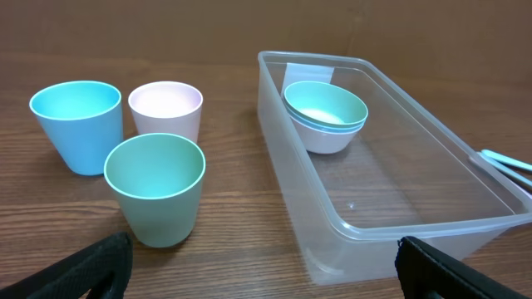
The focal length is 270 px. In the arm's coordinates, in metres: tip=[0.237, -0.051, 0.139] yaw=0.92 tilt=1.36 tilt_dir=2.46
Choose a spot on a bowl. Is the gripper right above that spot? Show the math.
Bowl: pixel (326, 104)
Going straight down, the gripper lands: below the image
Offset right in the image ~ 0.114 m
Offset up in the image ~ 0.334 m
Image right, in the arm's axes = (cos(yaw), sin(yaw)) = (cos(0.92), sin(0.92)) = (0.606, 0.796)
Image up, in the arm's axes = (-sin(yaw), cos(yaw)) = (-0.796, 0.606)
Move = offset right * image right + offset up * image up = 0.114 * (0.606, 0.796) + 0.334 * (-0.796, 0.606) = (-0.197, 0.293) m
Goal = tip + move = (0.237, -0.051) + (-0.197, 0.293) = (0.040, 0.242) m
Distance to move = sqrt((-0.197)**2 + 0.293**2) = 0.353 m
Lined up (within 0.02 m)? 0.353 >= 0.02, so no
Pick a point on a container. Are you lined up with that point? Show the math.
Container: pixel (407, 185)
Going straight down, the gripper lands: below the image
Offset right in the image ~ 0.205 m
Offset up in the image ~ 0.188 m
Image right, in the arm's axes = (cos(yaw), sin(yaw)) = (cos(0.92), sin(0.92)) = (0.606, 0.796)
Image up, in the arm's axes = (-sin(yaw), cos(yaw)) = (-0.796, 0.606)
Move = offset right * image right + offset up * image up = 0.205 * (0.606, 0.796) + 0.188 * (-0.796, 0.606) = (-0.025, 0.277) m
Goal = tip + move = (0.237, -0.051) + (-0.025, 0.277) = (0.212, 0.226) m
Distance to move = sqrt((-0.025)**2 + 0.277**2) = 0.278 m
Lined up (within 0.02 m)? 0.278 >= 0.02, so no
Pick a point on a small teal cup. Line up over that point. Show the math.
Small teal cup: pixel (76, 108)
Going straight down, the gripper lands: below the image
Offset right in the image ~ -0.198 m
Offset up in the image ~ 0.206 m
Image right, in the arm's axes = (cos(yaw), sin(yaw)) = (cos(0.92), sin(0.92)) = (0.606, 0.796)
Image up, in the arm's axes = (-sin(yaw), cos(yaw)) = (-0.796, 0.606)
Move = offset right * image right + offset up * image up = -0.198 * (0.606, 0.796) + 0.206 * (-0.796, 0.606) = (-0.284, -0.033) m
Goal = tip + move = (0.237, -0.051) + (-0.284, -0.033) = (-0.047, -0.084) m
Distance to move = sqrt((-0.284)**2 + (-0.033)**2) = 0.286 m
Lined up before moving (within 0.02 m)? 0.286 >= 0.02, so no
